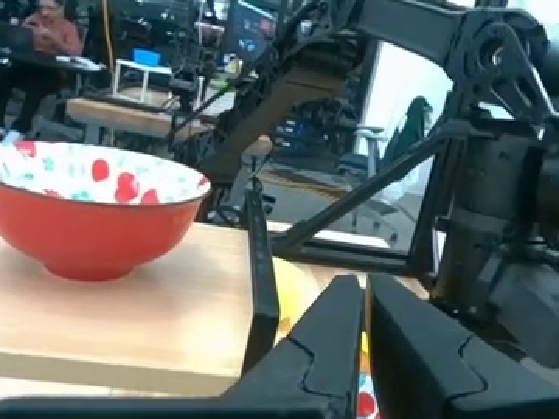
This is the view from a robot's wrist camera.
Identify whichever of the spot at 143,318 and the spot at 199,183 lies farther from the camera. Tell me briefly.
I think the spot at 199,183.
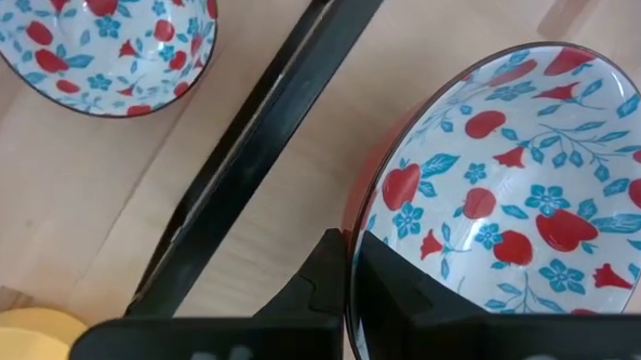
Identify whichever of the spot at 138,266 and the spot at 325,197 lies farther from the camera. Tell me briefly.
I think the spot at 138,266.
